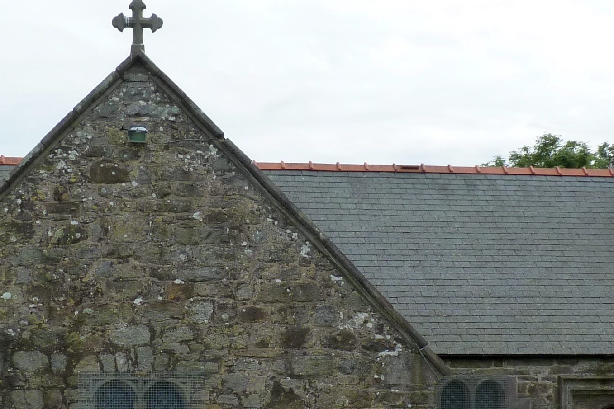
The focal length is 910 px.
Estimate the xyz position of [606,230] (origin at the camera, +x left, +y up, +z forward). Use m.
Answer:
(-5.88, -0.56, 18.45)

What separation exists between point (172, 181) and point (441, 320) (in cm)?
730

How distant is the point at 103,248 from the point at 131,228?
0.36 meters

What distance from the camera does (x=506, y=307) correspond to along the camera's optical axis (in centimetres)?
1612

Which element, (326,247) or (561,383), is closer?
(326,247)

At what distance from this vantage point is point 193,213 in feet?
31.8

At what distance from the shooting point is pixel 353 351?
983 cm

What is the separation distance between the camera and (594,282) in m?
17.0

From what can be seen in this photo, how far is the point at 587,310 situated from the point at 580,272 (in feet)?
3.66

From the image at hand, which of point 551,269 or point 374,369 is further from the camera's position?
point 551,269

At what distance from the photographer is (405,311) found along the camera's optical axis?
15644mm

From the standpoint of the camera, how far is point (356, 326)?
986cm

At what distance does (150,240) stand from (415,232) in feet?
29.4

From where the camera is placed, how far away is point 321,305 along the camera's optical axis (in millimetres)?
9804

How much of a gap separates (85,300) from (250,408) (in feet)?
6.84

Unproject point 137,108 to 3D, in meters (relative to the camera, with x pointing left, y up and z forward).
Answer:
(1.79, 1.00, 9.70)

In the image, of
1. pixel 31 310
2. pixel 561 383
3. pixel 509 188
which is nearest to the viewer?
pixel 31 310

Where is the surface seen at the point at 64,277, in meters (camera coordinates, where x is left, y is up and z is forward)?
(2.53, -0.76, 9.33)

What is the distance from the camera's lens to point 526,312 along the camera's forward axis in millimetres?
16072

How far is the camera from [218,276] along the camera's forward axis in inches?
379

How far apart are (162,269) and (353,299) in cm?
209

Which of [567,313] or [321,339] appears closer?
[321,339]

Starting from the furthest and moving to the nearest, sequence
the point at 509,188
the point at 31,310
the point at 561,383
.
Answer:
the point at 509,188 > the point at 561,383 > the point at 31,310
